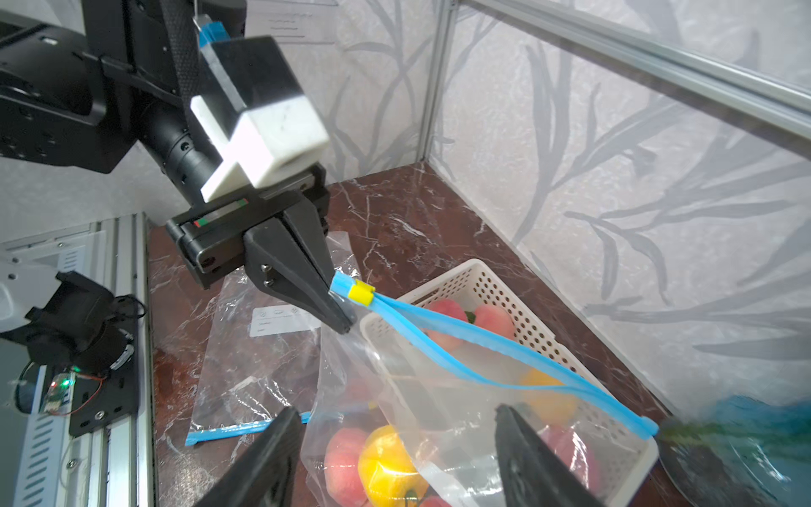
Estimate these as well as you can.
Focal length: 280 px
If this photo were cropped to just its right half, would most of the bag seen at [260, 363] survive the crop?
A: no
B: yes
A
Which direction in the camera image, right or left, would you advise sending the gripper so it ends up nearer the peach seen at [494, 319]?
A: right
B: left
A
